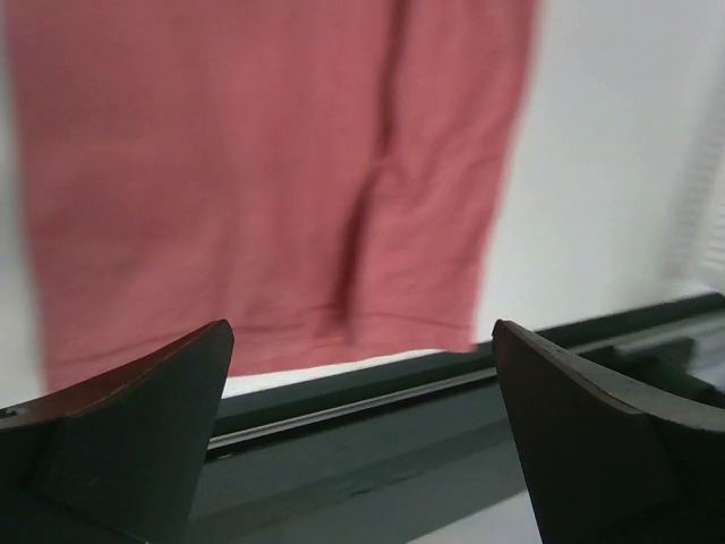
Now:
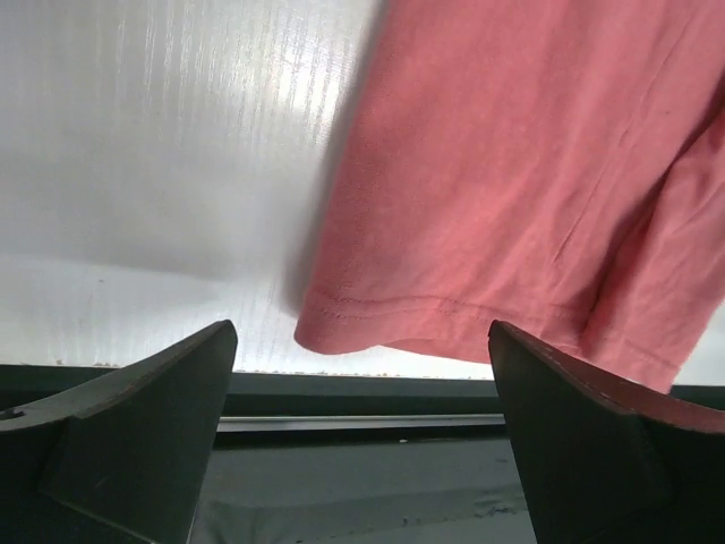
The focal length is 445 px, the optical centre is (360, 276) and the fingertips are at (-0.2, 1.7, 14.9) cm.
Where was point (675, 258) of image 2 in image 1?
[419, 238]
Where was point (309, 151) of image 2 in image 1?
out of view
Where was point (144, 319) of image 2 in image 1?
out of view
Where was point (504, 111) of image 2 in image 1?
[164, 176]
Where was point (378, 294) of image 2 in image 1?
[101, 349]
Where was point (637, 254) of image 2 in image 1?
[366, 247]
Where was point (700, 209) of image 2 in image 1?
[416, 194]
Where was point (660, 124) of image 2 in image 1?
[337, 141]
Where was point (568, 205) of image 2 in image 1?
[279, 226]
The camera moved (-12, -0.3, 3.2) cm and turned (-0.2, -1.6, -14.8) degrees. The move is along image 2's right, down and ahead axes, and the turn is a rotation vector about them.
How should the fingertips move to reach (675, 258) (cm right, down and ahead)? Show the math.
Match in image 1: (419, 238)
Lens distortion: small
With the camera's turn undone = (419, 238) rotated by (0.2, 1.6, 14.8) degrees = (440, 254)
Parallax in x = 440 - 675 = -235 px
Pixels from centre = 440 - 360 = 80 px
Depth = (focal length × move right - pixels from centre × move ahead) / parallax = (445 × (-12) - 80 × 3.2) / (-235) = (-5340 - 256) / (-235) = -5596 / (-235) = 23.8 cm
Right of the camera ≈ 17.3 cm
Down from the camera ≈ -1.0 cm
Offset = (right, down, depth) - fingertips = (17.3, -1.0, 23.8) - (-0.2, 1.7, 14.9) = (17.5, -2.7, 8.9) cm
Between the fingers? no
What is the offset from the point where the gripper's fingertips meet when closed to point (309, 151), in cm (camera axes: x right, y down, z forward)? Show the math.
Match in image 1: out of view, so can't triangulate
Depth ≈ 14.9 cm
Right of the camera = (x - centre x) × depth / focal length = (309 - 360) × 14.9 / 445 = -1.7 cm
Down from the camera = (y - centre y) × depth / focal length = (151 - 276) × 14.9 / 445 = -4.2 cm
Offset = (right, down, depth) - fingertips = (-1.7, -4.2, 14.9) - (-0.2, 1.7, 14.9) = (-1.5, -5.9, 0.0) cm
Between the fingers? no
